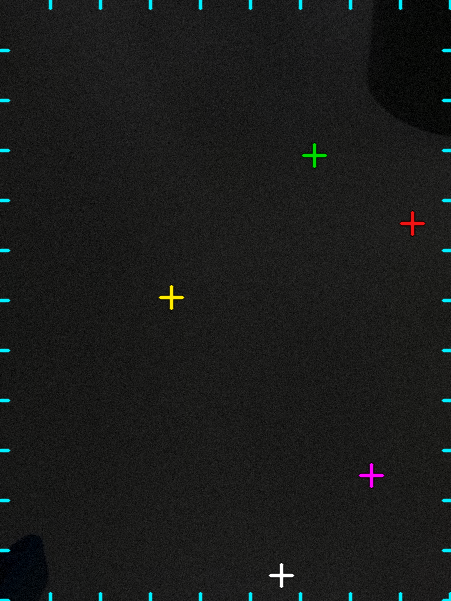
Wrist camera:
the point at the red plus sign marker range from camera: 49.9 centimetres
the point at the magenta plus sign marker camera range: 35.2 centimetres
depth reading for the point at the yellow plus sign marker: 43.8 centimetres
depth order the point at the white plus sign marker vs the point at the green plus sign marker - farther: the point at the green plus sign marker
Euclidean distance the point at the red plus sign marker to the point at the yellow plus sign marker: 20.7 centimetres
